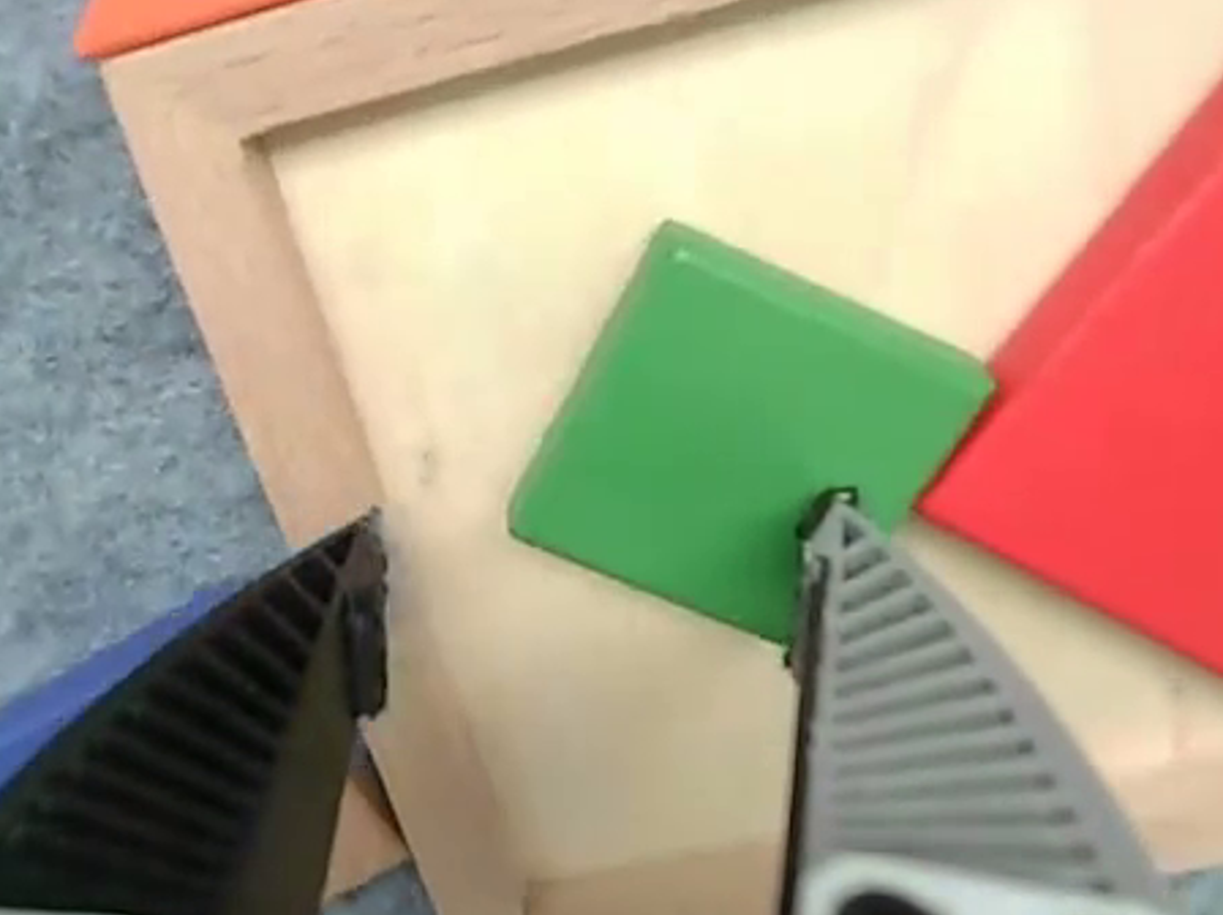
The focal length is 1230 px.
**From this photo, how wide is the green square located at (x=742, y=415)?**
roughly 3.5 cm

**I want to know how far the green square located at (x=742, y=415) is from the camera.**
Around 11.6 cm.

